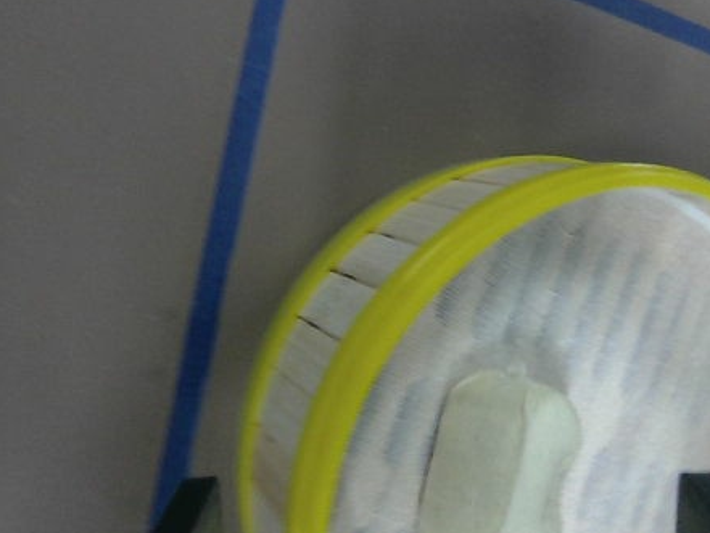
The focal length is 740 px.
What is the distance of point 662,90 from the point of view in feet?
0.984

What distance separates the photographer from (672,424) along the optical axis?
29.1 centimetres

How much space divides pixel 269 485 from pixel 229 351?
47mm

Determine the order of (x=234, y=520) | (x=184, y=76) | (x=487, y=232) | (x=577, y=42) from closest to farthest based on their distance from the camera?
(x=487, y=232), (x=184, y=76), (x=234, y=520), (x=577, y=42)

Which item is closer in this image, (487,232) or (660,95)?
(487,232)

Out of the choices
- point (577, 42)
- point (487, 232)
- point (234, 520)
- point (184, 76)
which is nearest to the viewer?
point (487, 232)

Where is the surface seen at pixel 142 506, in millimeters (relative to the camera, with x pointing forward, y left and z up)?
(247, 68, -77)

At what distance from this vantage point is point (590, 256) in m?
0.261

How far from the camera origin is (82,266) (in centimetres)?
22.9

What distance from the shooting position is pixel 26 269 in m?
0.224

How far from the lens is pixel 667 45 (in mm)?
298

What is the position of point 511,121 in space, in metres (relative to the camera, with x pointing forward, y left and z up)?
(0.276, -0.059, 0.055)

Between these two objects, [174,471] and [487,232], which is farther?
[174,471]

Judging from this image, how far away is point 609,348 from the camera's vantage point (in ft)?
0.901

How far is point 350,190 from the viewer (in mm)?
257

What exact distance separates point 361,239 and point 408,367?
0.045m

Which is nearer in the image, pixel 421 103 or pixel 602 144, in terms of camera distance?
pixel 421 103

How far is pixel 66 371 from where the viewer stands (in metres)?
0.232

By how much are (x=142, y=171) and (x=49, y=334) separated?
5.6cm

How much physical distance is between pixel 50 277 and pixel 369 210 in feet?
0.338

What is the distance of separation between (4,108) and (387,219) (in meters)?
0.119

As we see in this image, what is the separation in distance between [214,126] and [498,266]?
0.339 feet

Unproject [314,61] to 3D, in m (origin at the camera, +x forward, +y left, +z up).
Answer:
(0.245, 0.013, 0.068)
